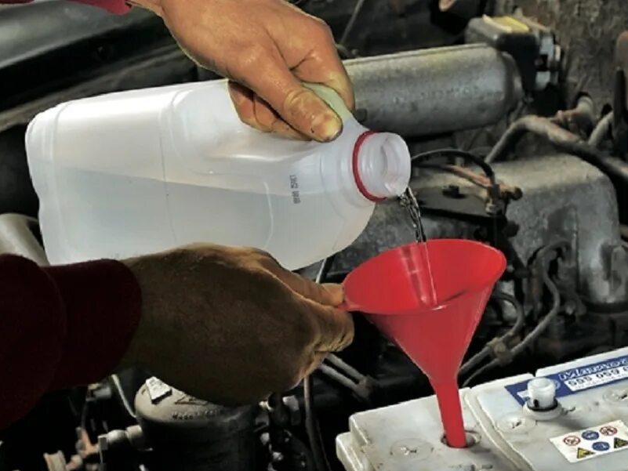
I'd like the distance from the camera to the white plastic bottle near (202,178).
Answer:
1.064 meters
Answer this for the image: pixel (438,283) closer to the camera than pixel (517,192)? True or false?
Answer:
true
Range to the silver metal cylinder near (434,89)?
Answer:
1.233 meters
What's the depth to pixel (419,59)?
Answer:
1.245 meters
